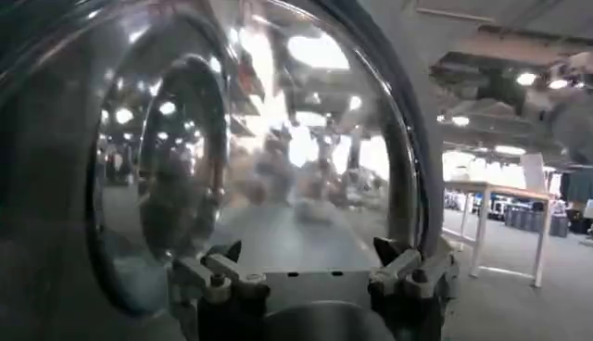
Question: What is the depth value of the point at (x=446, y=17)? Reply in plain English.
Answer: Seen from the camera, the point at (x=446, y=17) lies at a depth of 4.71 m.

